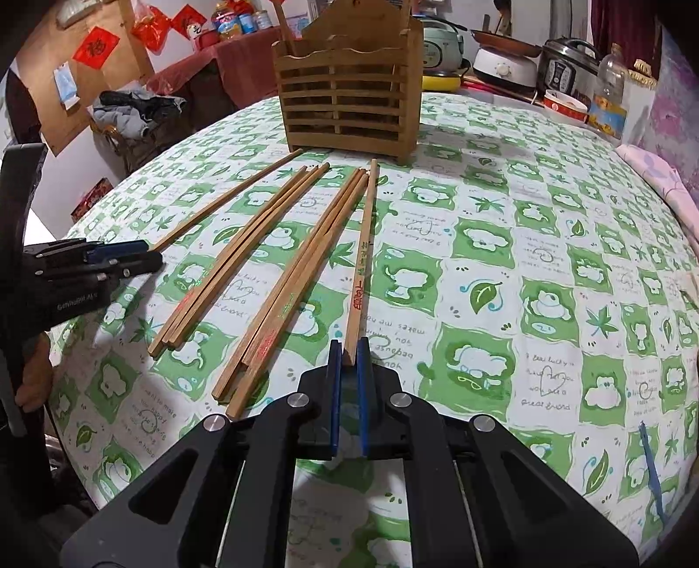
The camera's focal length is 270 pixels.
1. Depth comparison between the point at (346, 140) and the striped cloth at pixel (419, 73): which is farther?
I don't see any striped cloth in this image.
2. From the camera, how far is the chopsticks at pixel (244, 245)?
The photo places the chopsticks at pixel (244, 245) at a depth of 18 cm.
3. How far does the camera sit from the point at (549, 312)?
The distance from the camera to the point at (549, 312) is 13 cm.
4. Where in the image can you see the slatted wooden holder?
(350, 101)
